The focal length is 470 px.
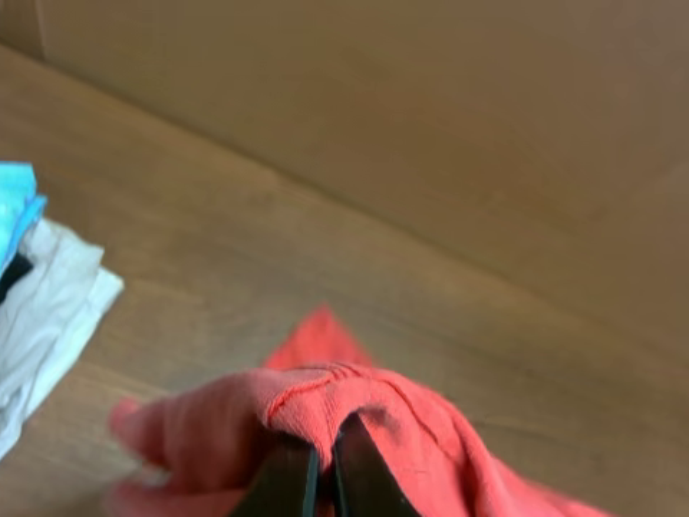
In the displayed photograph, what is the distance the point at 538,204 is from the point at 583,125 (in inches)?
5.53

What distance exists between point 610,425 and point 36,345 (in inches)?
32.28

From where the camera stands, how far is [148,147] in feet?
2.156

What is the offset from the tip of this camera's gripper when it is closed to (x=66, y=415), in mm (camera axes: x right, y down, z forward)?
(-276, 125, 362)

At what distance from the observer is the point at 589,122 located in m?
0.562

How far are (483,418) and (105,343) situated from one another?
0.506m

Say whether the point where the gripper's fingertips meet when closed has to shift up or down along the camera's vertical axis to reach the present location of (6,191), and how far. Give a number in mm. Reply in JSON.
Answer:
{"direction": "up", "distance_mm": 94}

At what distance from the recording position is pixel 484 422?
2.176ft

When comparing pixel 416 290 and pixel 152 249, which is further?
pixel 416 290

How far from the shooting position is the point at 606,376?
2.680 feet

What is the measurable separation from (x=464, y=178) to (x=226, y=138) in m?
0.362

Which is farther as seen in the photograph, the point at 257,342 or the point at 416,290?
the point at 416,290

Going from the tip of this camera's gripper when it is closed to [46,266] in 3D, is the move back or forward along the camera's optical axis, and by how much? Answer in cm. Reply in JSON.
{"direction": "forward", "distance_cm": 35.3}

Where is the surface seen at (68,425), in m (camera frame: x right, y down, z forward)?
(-0.277, 0.167, 0.453)

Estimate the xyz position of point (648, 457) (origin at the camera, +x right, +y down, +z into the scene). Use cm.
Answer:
(48.9, 32.0, 76.0)

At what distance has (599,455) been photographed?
2.366ft

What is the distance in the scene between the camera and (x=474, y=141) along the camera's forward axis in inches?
24.30

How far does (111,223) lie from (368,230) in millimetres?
377

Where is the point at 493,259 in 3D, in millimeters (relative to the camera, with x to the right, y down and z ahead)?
(251, 1, 798)

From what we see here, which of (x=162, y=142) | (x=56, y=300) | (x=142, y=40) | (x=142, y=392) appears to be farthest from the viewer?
(x=162, y=142)

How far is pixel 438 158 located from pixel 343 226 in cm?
17.9

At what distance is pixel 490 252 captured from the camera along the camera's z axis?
2.579 ft

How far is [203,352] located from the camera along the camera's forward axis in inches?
21.52

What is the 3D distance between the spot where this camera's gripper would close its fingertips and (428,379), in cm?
59.4

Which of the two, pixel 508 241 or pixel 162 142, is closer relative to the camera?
pixel 162 142

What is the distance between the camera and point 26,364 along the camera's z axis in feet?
1.403

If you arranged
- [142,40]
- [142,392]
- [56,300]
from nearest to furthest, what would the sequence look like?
[56,300] → [142,392] → [142,40]
